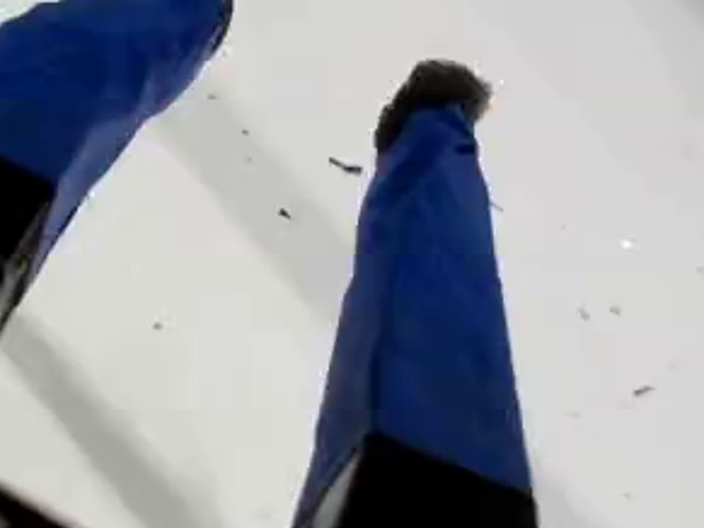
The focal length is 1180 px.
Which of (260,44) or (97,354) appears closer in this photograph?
(260,44)

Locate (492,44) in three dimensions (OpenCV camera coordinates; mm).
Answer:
(33, -52, 277)

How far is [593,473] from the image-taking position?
33.6 cm

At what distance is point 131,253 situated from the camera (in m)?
0.394

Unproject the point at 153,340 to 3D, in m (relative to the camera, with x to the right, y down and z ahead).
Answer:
(-0.068, 0.026, 0.414)

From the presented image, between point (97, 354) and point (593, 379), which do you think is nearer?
point (593, 379)

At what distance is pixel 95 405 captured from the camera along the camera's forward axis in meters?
0.454

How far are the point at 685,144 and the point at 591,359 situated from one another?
0.239ft

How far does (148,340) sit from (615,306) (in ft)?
0.588

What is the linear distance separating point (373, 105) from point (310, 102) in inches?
0.80

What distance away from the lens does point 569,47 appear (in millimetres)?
267

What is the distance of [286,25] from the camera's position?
0.308 metres

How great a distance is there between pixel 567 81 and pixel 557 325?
7.2cm

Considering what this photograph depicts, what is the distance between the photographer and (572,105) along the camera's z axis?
275mm

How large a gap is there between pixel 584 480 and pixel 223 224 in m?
0.130

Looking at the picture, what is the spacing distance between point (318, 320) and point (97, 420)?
13.5 cm

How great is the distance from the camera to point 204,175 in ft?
1.168

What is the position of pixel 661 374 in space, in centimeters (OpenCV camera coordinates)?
(7.9, 2.8, 30.4)

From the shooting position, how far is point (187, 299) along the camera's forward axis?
39.1cm

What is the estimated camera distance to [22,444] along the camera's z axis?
0.499 metres
